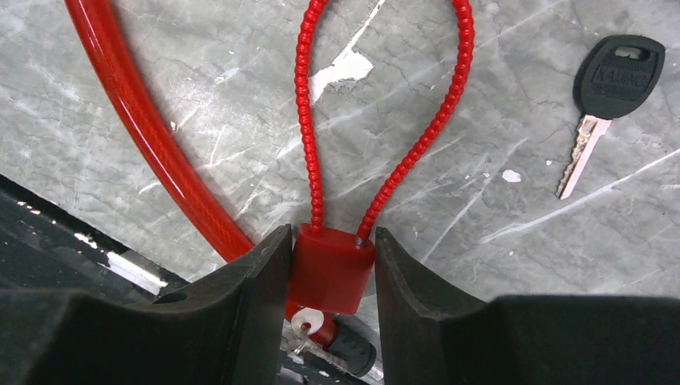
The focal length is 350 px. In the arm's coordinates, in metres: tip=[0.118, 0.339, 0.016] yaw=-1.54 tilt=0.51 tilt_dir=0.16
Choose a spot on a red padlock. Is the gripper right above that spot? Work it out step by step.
Red padlock: pixel (331, 261)
Going straight down, the gripper lands at: (332, 234)
Gap right in the picture ≈ 0.001 m
Gap up in the picture ≈ -0.006 m
Picture right, in the arm's axes = (cos(yaw), sin(yaw)) = (cos(-1.54), sin(-1.54)) = (0.031, -1.000)
Picture up, in the arm's axes = (-sin(yaw), cos(yaw)) = (1.000, 0.031)
Move = gap right × picture right + gap up × picture up = 0.001 × (0.031, -1.000) + (-0.006) × (1.000, 0.031) = (-0.006, -0.001) m
New position = tip + move = (0.118, 0.339) + (-0.006, -0.001) = (0.112, 0.338) m
Length of the move = √((-0.006)² + (-0.001)²) = 0.006 m
Lined up (within 0.02 m)? 0.006 < 0.02, so yes
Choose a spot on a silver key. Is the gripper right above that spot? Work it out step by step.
Silver key: pixel (593, 126)
Going straight down, the gripper lands at: (332, 234)
Gap right in the picture ≈ 0.101 m
Gap up in the picture ≈ 0.047 m
Picture right, in the arm's axes = (cos(yaw), sin(yaw)) = (cos(-1.54), sin(-1.54)) = (0.031, -1.000)
Picture up, in the arm's axes = (-sin(yaw), cos(yaw)) = (1.000, 0.031)
Move = gap right × picture right + gap up × picture up = 0.101 × (0.031, -1.000) + 0.047 × (1.000, 0.031) = (0.050, -0.100) m
New position = tip + move = (0.118, 0.339) + (0.050, -0.100) = (0.168, 0.239) m
Length of the move = √(0.050² + (-0.100)²) = 0.112 m
Lined up (within 0.02 m)? 0.112 ≥ 0.02, so no
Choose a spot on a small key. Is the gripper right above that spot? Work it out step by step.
Small key: pixel (619, 71)
Going straight down, the gripper lands at: (332, 234)
Gap right in the picture ≈ 0.104 m
Gap up in the picture ≈ 0.067 m
Picture right, in the arm's axes = (cos(yaw), sin(yaw)) = (cos(-1.54), sin(-1.54)) = (0.031, -1.000)
Picture up, in the arm's axes = (-sin(yaw), cos(yaw)) = (1.000, 0.031)
Move = gap right × picture right + gap up × picture up = 0.104 × (0.031, -1.000) + 0.067 × (1.000, 0.031) = (0.070, -0.102) m
New position = tip + move = (0.118, 0.339) + (0.070, -0.102) = (0.188, 0.237) m
Length of the move = √(0.070² + (-0.102)²) = 0.124 m
Lined up (within 0.02 m)? 0.124 ≥ 0.02, so no
